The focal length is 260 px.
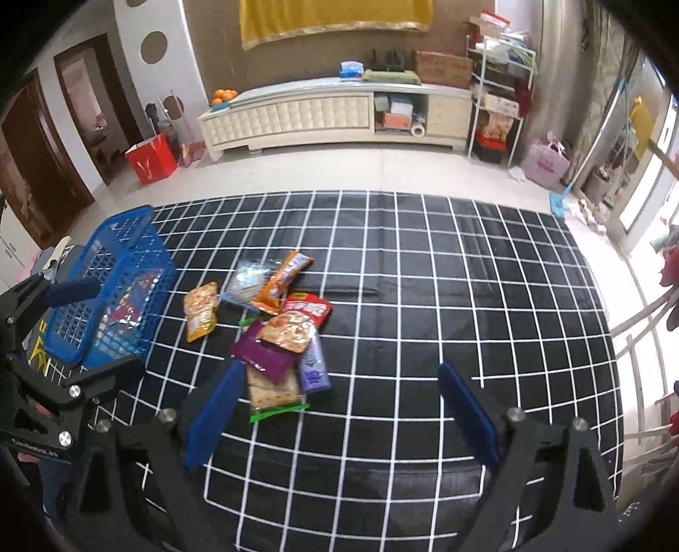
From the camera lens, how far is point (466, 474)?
20.1 cm

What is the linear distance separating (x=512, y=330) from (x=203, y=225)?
56.5 cm

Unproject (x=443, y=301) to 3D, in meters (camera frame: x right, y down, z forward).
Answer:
(0.136, 0.017, 0.324)

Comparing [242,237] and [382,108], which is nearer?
[242,237]

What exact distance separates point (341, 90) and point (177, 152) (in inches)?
57.24

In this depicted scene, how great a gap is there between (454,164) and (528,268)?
1.232 meters

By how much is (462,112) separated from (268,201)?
54.81 inches

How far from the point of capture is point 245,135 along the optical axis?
1418 mm

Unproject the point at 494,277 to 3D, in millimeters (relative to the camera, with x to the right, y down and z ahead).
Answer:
(228, -16, 337)

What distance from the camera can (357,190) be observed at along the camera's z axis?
472mm

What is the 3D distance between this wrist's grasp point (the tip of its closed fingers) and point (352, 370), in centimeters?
16.7

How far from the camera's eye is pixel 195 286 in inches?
14.72

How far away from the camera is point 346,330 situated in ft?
1.034

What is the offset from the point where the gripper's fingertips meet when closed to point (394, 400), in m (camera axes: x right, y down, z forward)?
(0.058, 0.086, 0.132)

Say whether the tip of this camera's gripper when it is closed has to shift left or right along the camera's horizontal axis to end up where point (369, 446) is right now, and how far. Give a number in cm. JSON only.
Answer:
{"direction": "right", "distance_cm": 2.9}

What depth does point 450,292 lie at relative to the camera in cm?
33.1

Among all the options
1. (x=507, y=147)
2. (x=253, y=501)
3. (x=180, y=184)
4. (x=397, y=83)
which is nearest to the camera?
(x=253, y=501)

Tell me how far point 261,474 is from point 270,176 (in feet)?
4.695

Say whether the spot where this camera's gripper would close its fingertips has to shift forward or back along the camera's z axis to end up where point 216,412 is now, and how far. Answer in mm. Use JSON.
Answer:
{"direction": "back", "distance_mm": 47}

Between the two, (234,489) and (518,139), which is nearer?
(234,489)

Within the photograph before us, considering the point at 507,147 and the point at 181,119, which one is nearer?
the point at 507,147

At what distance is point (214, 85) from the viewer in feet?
4.456

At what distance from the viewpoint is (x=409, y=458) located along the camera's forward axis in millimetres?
222

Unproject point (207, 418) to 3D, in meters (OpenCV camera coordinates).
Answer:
(-0.047, 0.046, 0.075)

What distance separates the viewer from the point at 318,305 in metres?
0.323

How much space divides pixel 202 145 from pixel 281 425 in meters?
2.303

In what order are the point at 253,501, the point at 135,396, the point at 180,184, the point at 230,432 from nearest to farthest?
the point at 253,501 → the point at 230,432 → the point at 135,396 → the point at 180,184
